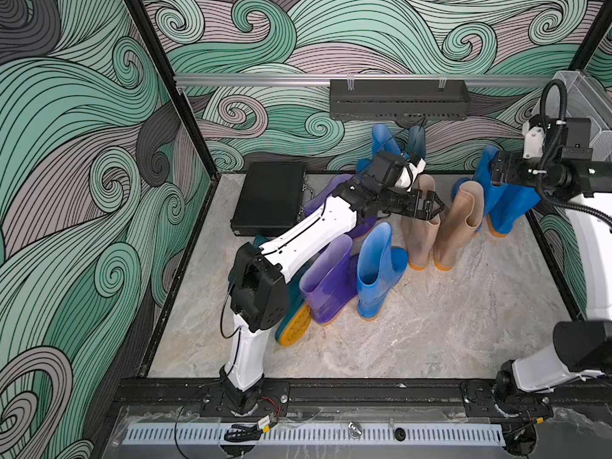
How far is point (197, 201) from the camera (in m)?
1.161
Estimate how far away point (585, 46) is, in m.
0.882
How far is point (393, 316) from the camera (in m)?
0.884
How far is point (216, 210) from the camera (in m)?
1.120
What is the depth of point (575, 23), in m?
0.861
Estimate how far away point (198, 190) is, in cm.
117.6
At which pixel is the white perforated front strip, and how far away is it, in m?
(411, 434), 0.710 m
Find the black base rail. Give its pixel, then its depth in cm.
(135, 398), 75.9 cm
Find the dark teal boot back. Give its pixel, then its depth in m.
(416, 146), 1.036 m
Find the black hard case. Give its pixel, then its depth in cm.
(272, 194), 109.8 cm
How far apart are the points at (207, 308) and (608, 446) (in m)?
1.012
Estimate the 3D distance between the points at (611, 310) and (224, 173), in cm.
120.5
